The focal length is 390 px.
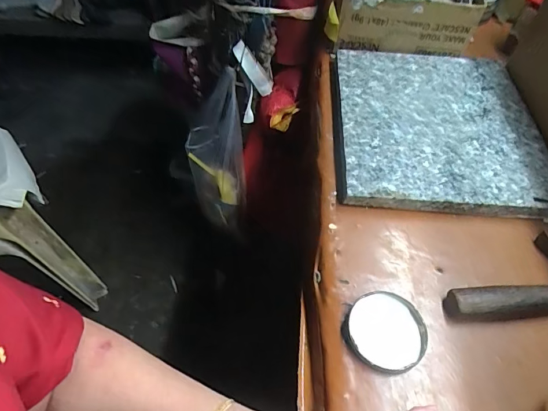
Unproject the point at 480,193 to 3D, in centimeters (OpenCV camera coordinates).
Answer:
(23.4, -1.4, 43.4)

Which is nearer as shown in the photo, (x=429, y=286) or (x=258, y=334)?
(x=429, y=286)

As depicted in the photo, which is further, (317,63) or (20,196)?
(20,196)

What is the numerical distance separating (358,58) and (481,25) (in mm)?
314

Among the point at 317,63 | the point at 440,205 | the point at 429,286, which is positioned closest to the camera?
the point at 429,286

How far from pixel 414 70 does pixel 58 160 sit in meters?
1.185

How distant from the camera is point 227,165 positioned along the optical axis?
2.618 ft

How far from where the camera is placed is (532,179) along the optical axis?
44.6 cm

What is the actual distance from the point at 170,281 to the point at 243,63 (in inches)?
25.73

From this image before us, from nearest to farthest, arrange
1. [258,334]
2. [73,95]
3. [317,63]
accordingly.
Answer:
1. [317,63]
2. [258,334]
3. [73,95]

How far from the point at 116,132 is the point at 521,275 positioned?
1.146 meters

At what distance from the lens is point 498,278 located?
1.301 ft

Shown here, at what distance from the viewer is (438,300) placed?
38.3 cm

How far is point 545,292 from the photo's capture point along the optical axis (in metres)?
0.364

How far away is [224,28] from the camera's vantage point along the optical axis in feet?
2.136

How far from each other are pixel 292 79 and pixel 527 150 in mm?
395

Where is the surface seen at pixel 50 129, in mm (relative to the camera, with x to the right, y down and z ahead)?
(-788, -266, 1386)

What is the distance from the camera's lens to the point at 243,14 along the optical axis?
59.9 centimetres

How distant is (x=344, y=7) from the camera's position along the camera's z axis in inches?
21.34

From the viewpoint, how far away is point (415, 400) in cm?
32.4

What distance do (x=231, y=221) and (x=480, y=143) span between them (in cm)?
63.2

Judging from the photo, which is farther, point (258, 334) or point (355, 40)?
point (258, 334)

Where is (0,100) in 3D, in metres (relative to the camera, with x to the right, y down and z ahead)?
(-1.002, -0.385, 1.447)
